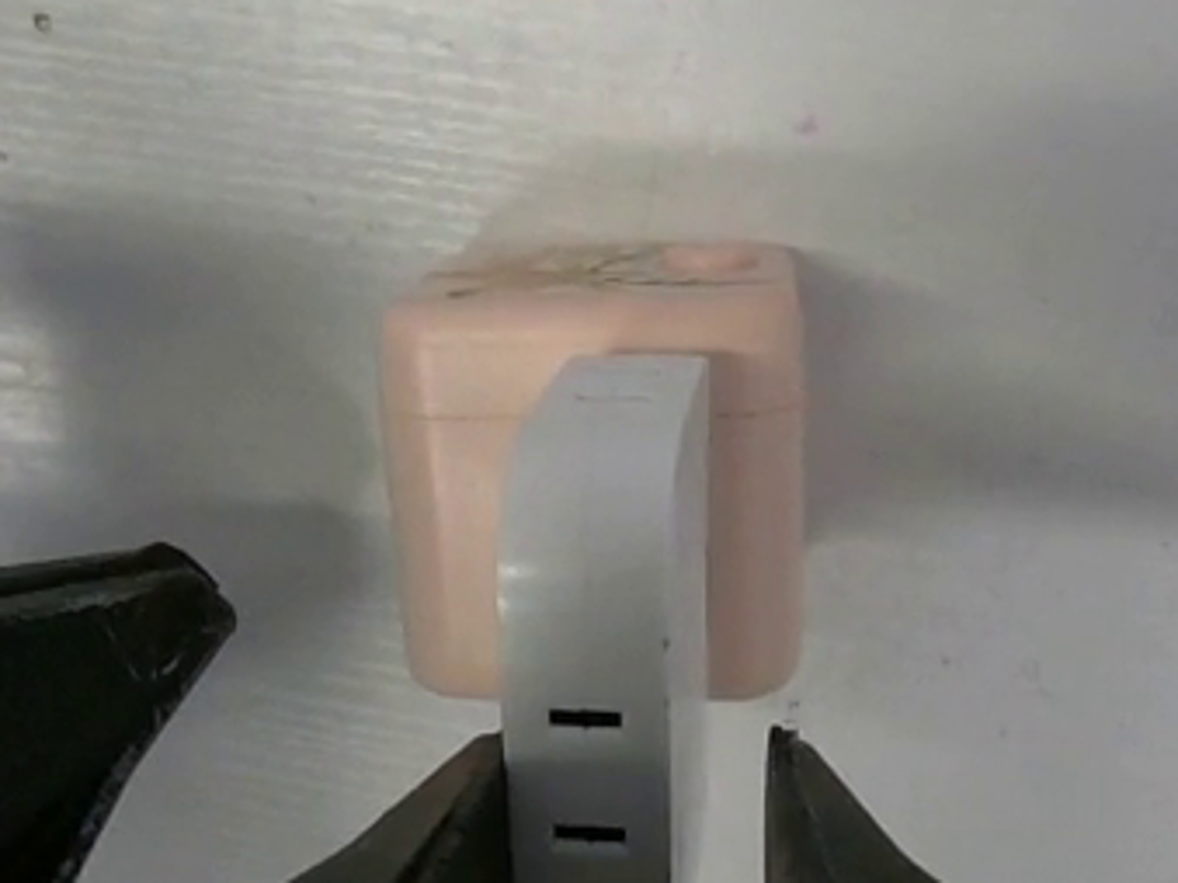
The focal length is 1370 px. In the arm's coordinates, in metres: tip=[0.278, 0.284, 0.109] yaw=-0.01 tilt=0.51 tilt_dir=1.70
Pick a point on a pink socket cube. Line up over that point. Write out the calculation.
Pink socket cube: at (477, 338)
Spot straight below the gripper: (638, 770)
Gap right in the picture ≈ -0.025 m
Gap up in the picture ≈ 0.039 m
Picture right, in the arm's axes = (cos(yaw), sin(yaw)) = (cos(-0.01), sin(-0.01)) = (1.000, -0.010)
Picture up, in the arm's axes = (-sin(yaw), cos(yaw)) = (0.010, 1.000)
Move = gap right · picture right + gap up · picture up = -0.025 · (1.000, -0.010) + 0.039 · (0.010, 1.000) = (-0.025, 0.039) m
New position = tip + move = (0.278, 0.284) + (-0.025, 0.039) = (0.253, 0.323) m
Distance to move = √((-0.025)² + 0.039²) = 0.046 m
Already lined up (within 0.02 m)? 0.046 ≥ 0.02, so no
